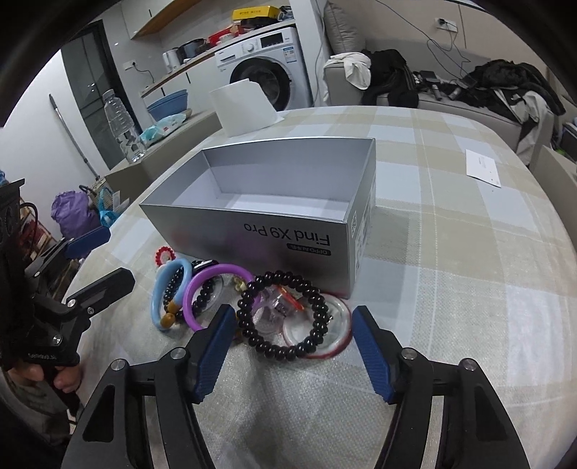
Along the viewing direction, how far away is pixel (417, 255)? Report lengths in centimeters.

14.5 centimeters or so.

Where in the image do you see the table, and how far from the camera (in centimeters)?

(468, 288), 11.7 centimeters

At which pixel can you see a silver box, and how far away, in centimeters?

(273, 230), 11.2 centimeters

Identify the one closer to the camera: pixel (426, 196) or pixel (352, 113).

Pixel (426, 196) is nearer.

